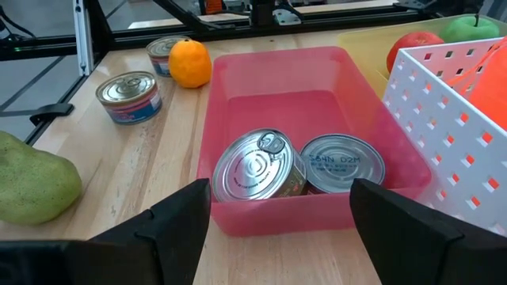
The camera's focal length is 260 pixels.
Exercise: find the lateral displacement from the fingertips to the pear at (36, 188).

21.9 centimeters to the left

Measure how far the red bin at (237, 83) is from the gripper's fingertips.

31.1 centimeters

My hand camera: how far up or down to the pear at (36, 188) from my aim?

7.0 centimeters down

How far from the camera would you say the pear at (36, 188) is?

24.0 centimeters

